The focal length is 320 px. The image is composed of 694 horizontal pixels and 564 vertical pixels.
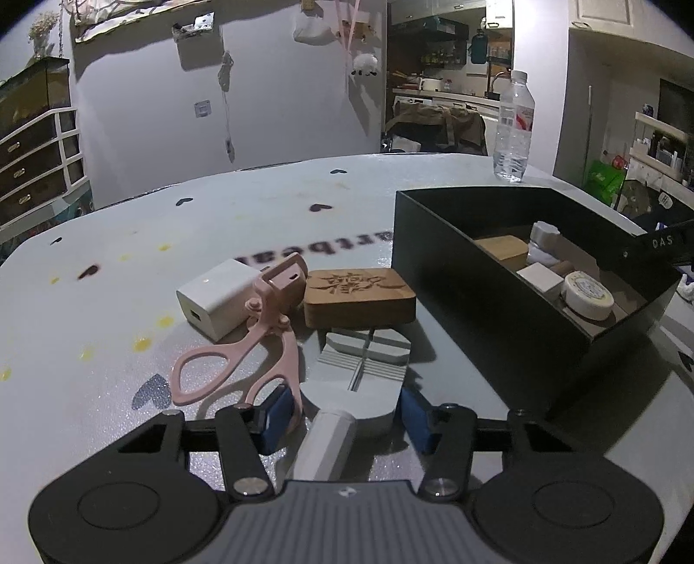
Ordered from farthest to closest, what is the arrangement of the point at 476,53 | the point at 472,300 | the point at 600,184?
the point at 476,53, the point at 600,184, the point at 472,300

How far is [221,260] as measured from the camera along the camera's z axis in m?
0.281

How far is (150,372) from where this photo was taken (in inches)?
6.97

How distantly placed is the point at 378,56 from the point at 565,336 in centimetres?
123.7

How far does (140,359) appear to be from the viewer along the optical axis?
185 mm

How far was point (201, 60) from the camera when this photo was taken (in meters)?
0.724

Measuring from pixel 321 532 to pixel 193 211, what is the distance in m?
0.434

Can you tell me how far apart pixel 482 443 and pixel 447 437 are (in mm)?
18

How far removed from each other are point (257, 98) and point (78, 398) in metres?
1.087

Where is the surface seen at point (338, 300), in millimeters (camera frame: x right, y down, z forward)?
(-4, -8, 174)

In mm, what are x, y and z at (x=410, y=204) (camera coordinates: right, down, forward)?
(44, -77, 211)

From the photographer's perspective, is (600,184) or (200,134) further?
(600,184)

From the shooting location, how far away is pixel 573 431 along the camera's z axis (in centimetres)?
14.1

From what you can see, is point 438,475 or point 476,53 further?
point 476,53

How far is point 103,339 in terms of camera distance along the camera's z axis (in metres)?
0.199

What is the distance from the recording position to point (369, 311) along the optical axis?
0.577 feet

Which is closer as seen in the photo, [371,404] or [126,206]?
[371,404]

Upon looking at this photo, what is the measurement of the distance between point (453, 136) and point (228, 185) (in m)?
1.011

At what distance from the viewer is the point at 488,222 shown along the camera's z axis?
27.2 cm

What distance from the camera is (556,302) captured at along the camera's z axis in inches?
8.90

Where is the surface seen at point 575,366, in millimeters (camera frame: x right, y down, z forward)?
(97, 21, 111)

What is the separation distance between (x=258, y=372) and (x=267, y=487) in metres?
0.125

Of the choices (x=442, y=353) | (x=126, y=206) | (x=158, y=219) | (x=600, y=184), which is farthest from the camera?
(x=600, y=184)
